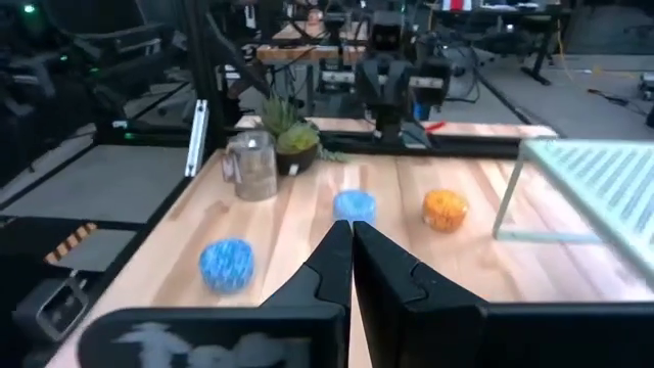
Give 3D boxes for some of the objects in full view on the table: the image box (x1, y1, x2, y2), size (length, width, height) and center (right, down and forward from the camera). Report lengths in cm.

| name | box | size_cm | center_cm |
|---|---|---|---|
| blue yarn ball | [199, 238, 254, 293] | [5.9, 5.2, 4.1] | [-11.6, 10.3, 39.4] |

